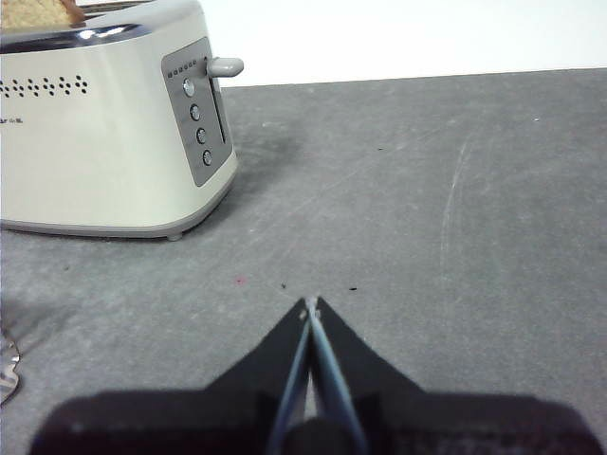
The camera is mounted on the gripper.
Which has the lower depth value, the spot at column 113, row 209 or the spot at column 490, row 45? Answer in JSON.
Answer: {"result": "spot at column 113, row 209"}
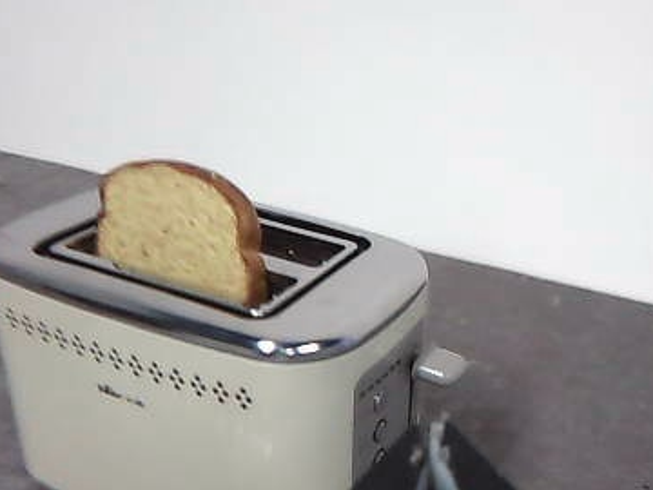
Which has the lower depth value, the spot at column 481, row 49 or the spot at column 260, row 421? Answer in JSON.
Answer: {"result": "spot at column 260, row 421"}
